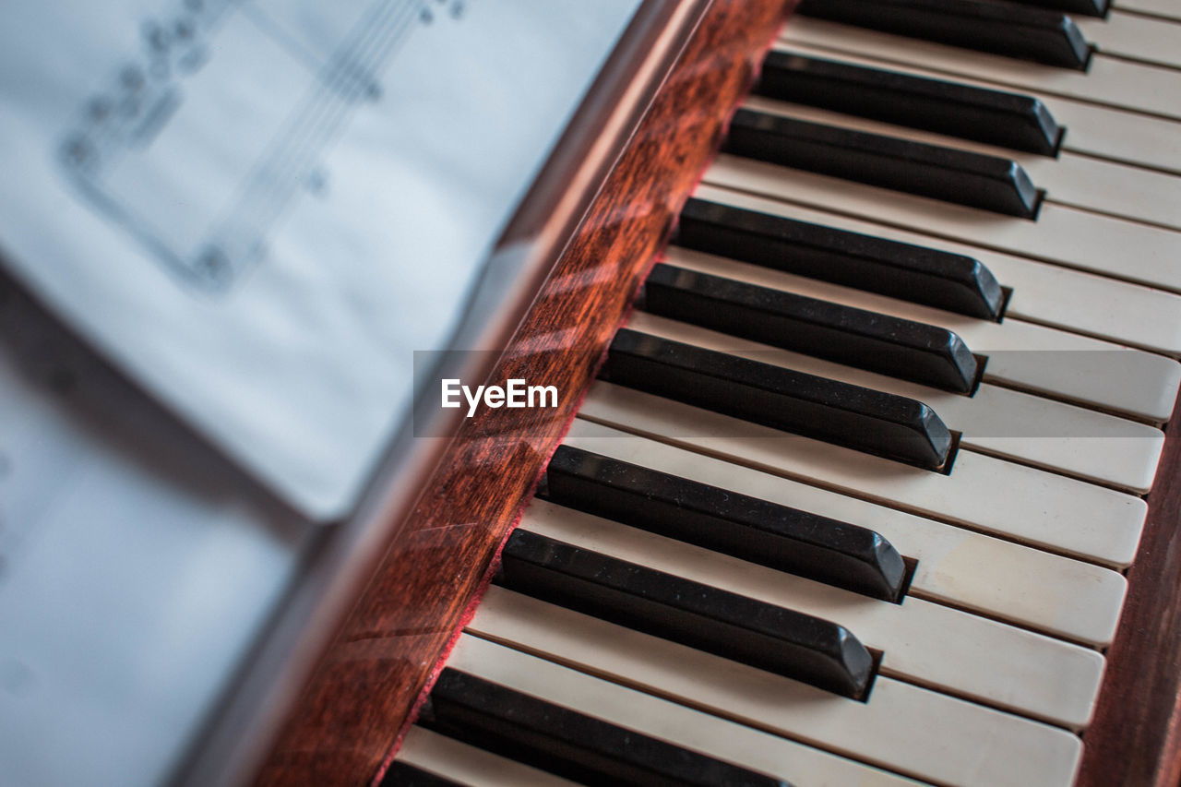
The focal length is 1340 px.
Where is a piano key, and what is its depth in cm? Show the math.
Location: (876, 622)
Edge pixels: (526, 513), (1092, 693)
Apparent size = sqrt((1092 - 526)**2 + (693 - 513)**2) = 594 px
Actual size ~ 14.0 cm
Distance = focal length * actual size / apparent size = 1340 * 14.0 / 594 = 31.6 cm
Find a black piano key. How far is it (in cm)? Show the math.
Location: (687, 614)
Edge pixels: (503, 554), (872, 672)
Apparent size = sqrt((872 - 503)**2 + (672 - 554)**2) = 387 px
Actual size ~ 9.3 cm
Distance = focal length * actual size / apparent size = 1340 * 9.3 / 387 = 32.2 cm
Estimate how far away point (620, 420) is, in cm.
35.4
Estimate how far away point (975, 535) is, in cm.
32.9
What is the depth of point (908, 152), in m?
0.39
